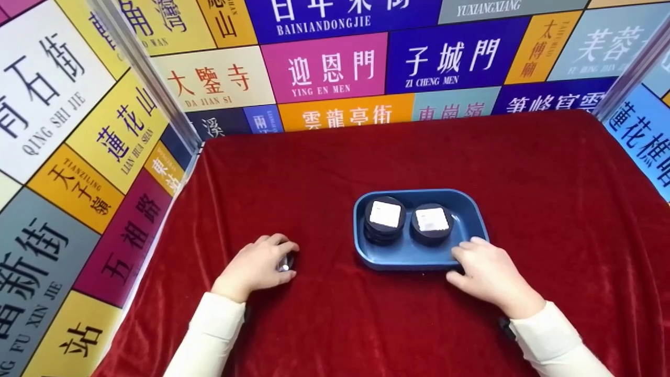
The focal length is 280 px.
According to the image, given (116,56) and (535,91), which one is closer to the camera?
(116,56)

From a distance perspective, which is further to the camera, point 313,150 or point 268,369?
point 313,150

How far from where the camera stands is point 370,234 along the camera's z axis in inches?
22.99

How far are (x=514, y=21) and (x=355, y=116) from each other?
421mm

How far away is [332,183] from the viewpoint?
70.5 centimetres

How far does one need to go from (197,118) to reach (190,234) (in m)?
0.379

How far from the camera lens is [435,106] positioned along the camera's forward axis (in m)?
0.794

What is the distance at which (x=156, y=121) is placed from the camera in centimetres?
75.0

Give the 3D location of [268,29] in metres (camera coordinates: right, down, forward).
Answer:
(-0.139, -0.377, 0.635)

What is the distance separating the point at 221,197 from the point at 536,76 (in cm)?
87.5

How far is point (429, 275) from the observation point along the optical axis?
1.761 ft

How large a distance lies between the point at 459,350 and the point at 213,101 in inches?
32.67

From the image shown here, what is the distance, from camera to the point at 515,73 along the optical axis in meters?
0.711

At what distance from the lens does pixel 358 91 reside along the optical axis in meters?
0.760

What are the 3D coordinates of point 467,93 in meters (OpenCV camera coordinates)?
(0.385, -0.275, 0.766)

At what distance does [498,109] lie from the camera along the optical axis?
2.611 ft

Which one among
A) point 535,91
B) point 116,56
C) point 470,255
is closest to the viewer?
point 470,255

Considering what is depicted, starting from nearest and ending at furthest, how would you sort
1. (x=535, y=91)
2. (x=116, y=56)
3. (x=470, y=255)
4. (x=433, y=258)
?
(x=470, y=255) < (x=433, y=258) < (x=116, y=56) < (x=535, y=91)

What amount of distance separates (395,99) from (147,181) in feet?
2.310

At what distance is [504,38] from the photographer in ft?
2.125

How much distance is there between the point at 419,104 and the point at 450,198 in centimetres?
34.9

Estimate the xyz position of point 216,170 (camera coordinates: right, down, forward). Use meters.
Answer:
(-0.317, -0.064, 0.780)

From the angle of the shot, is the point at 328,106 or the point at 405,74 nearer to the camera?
the point at 405,74
